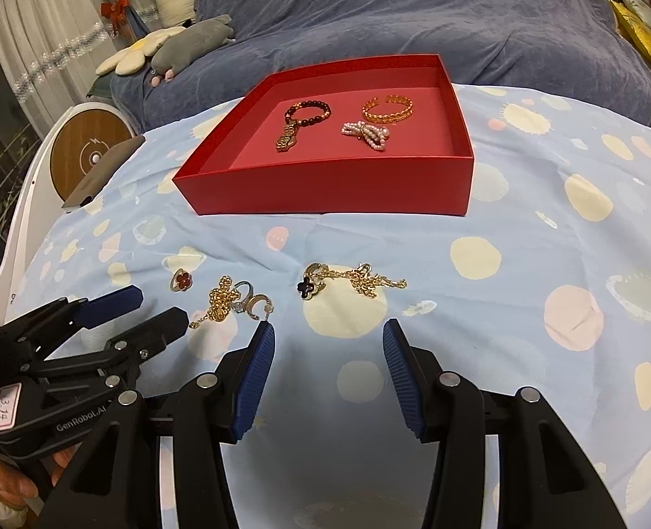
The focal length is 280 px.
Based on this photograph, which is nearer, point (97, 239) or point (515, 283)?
point (515, 283)

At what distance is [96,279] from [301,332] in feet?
0.856

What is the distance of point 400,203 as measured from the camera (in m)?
0.185

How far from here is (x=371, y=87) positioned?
32.0cm

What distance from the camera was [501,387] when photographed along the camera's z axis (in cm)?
11.6

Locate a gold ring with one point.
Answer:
(183, 280)

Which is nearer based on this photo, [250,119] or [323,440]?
[323,440]

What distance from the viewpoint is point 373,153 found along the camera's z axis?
0.792 feet

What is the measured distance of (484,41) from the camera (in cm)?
49.3

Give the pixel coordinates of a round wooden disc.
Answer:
(86, 156)

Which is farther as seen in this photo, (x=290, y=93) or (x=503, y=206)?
(x=290, y=93)

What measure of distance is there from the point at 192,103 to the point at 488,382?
1.149 meters

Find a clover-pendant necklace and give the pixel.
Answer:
[355,279]

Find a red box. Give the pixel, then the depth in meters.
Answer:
(327, 188), 0.189 meters

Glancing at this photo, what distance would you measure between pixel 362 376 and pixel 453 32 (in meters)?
0.855

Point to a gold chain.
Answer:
(219, 303)

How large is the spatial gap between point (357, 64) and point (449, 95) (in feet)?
0.499

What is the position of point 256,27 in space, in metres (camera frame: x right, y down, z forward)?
(-0.322, -1.085, 0.930)

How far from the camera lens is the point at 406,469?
107mm

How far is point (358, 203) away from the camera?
195 millimetres

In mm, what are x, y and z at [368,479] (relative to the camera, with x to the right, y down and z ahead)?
(20, 105, 108)

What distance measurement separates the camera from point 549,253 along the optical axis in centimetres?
14.8
